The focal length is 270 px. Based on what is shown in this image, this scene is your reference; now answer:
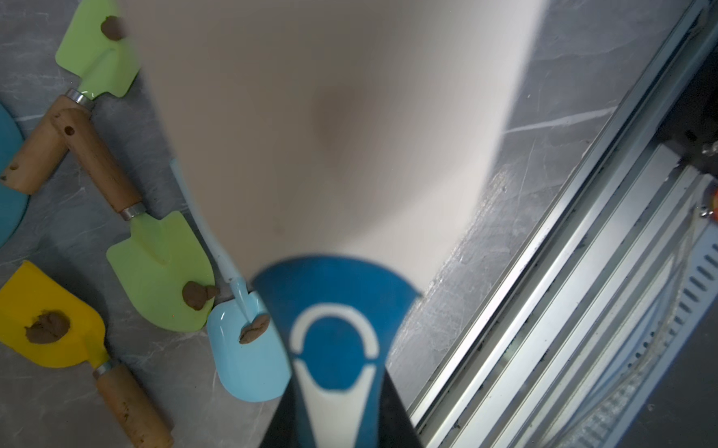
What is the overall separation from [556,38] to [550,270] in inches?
7.50

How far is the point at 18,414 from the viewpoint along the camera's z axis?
0.231m

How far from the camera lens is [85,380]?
0.234m

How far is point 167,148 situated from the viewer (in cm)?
23.1

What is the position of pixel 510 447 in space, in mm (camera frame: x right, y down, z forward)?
(135, 188, 256)

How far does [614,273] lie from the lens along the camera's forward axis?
257 mm

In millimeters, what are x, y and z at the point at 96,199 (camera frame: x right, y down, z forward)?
(-236, -21, 230)

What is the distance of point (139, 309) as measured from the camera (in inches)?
8.83

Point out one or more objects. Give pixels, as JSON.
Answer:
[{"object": "blue-and-white brush", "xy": [336, 361]}]

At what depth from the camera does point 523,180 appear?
249mm

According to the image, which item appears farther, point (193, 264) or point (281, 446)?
point (193, 264)

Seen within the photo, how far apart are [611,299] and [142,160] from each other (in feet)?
1.419

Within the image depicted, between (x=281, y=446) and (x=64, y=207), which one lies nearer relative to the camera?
(x=281, y=446)

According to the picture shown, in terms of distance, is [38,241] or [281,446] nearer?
[281,446]

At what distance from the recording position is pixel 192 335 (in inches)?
9.35

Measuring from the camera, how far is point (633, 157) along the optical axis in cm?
25.6

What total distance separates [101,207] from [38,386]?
16.6 cm

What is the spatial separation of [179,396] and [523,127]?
381mm
